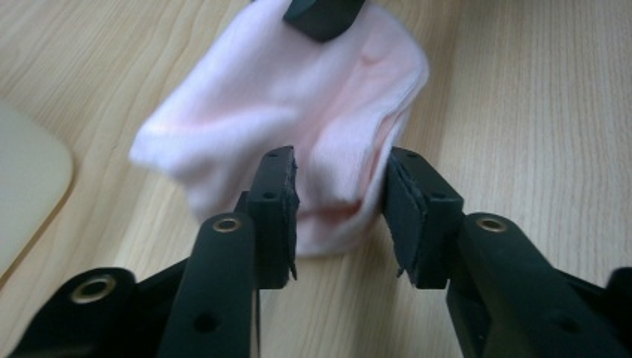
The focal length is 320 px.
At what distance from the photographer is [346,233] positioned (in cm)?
9.8

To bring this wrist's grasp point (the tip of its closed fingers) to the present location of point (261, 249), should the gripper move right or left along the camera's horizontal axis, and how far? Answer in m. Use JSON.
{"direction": "left", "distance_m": 0.022}

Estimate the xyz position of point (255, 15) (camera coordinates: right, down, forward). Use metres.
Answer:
(-0.016, -0.043, 0.085)

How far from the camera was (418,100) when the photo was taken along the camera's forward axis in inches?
5.62

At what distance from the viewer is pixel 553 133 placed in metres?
0.126

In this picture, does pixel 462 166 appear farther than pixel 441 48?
No

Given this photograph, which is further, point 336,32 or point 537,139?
point 537,139

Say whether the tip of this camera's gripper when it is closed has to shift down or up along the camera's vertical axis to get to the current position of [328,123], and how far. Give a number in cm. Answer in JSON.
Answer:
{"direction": "up", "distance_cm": 1.9}

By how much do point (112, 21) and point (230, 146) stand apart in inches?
7.60

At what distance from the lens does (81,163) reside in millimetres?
160

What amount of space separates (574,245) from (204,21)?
212mm

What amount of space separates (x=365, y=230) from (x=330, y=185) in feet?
0.066

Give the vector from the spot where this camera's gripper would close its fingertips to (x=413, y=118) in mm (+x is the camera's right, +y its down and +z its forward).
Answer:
(32, -28, 28)

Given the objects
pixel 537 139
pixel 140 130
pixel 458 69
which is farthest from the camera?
pixel 458 69

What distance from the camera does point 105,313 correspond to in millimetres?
49

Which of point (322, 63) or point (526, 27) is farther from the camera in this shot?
point (526, 27)

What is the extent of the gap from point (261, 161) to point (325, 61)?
35 mm

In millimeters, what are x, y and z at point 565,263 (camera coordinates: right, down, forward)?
(82, 28, 106)

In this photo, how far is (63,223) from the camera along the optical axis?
0.480 ft

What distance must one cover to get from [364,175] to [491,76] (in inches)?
3.61

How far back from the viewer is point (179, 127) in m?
0.084

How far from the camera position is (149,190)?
0.146 meters

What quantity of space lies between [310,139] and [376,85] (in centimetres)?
2.5

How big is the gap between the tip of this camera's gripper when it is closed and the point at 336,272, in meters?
0.032

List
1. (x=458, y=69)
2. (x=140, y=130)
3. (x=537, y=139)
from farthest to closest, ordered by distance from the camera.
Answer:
(x=458, y=69), (x=537, y=139), (x=140, y=130)

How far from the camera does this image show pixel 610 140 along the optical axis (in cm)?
12.1

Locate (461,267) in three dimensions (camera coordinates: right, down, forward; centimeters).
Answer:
(3.1, 1.9, 6.9)
